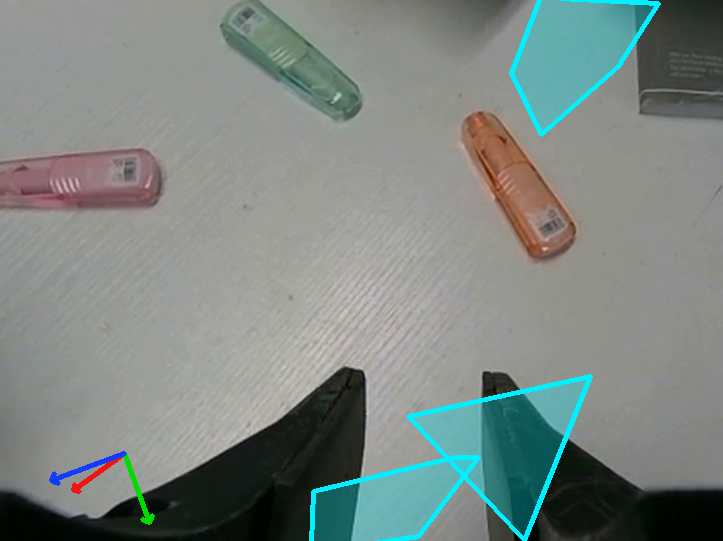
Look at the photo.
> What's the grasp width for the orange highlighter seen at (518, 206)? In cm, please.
2.6 cm
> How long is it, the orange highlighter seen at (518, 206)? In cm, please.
8.8 cm
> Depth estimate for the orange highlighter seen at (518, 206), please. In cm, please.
34.4 cm
